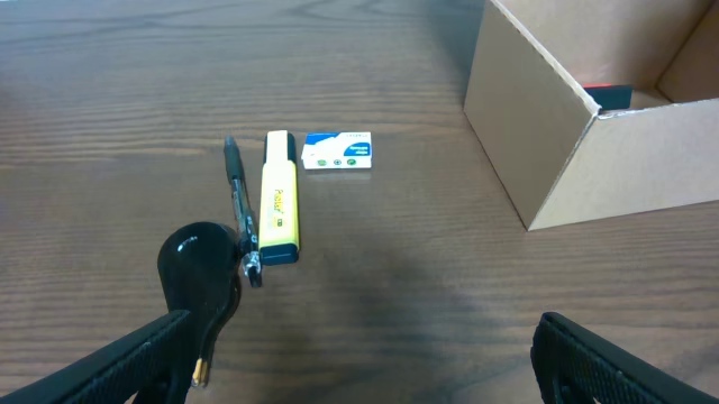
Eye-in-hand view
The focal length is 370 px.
Tell me the distance from the camera to the yellow highlighter at <278, 200>. Answer in m.
Answer:
0.250
I'm curious how wide the yellow highlighter at <278, 200> is. Answer in m.
Answer:
0.025
